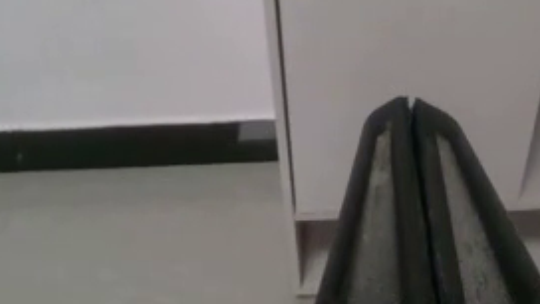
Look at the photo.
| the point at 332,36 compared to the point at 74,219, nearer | The point at 332,36. |
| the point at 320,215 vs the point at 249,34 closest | The point at 320,215. |
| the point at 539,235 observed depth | 0.738 meters. |
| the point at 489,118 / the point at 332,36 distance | 0.167 meters. |
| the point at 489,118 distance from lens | 0.564 meters. |
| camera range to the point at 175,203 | 0.865 meters. |
